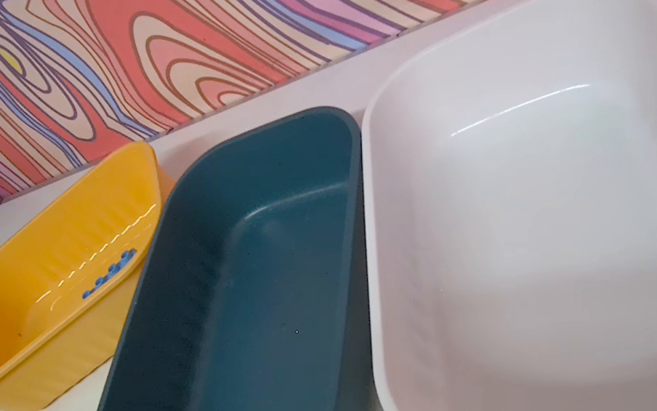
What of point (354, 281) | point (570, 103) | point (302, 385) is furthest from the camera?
point (570, 103)

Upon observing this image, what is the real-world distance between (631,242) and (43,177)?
76.4cm

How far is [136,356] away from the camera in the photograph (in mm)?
309

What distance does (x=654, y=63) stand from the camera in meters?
0.265

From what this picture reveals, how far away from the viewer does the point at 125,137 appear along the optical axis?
0.668 metres

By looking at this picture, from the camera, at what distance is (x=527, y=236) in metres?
0.284

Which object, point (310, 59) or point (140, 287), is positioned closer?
point (140, 287)

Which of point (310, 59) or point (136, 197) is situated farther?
point (310, 59)

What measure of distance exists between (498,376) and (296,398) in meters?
0.123

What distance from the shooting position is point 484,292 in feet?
0.905

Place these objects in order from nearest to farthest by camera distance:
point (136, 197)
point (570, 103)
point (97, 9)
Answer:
point (570, 103), point (136, 197), point (97, 9)

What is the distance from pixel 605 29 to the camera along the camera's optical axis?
0.962ft

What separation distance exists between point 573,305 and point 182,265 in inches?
10.41

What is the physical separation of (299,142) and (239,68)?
232 mm

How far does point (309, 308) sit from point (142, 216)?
0.252 metres

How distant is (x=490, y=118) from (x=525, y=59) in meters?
0.040

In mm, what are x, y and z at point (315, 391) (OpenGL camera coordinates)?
(-9, -109, -289)

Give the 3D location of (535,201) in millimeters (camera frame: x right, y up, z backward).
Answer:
(124, 1, -296)

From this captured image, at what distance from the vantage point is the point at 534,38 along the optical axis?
12.31 inches

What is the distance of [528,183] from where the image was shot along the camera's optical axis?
30.5 centimetres

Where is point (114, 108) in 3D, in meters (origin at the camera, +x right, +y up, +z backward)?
(-0.265, 0.106, -0.636)

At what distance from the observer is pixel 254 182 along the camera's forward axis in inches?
15.79

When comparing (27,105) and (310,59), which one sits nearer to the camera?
(310,59)
